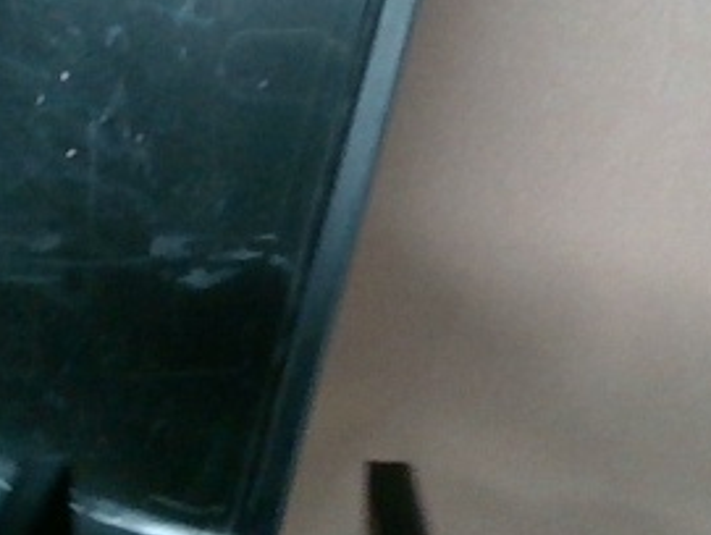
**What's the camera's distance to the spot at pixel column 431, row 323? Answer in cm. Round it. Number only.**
22

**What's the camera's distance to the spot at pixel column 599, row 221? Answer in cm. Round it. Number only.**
21

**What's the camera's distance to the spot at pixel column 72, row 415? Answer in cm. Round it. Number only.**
21

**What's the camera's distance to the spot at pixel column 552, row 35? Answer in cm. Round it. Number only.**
21

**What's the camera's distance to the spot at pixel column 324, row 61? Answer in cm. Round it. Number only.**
20

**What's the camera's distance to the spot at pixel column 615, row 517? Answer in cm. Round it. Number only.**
22

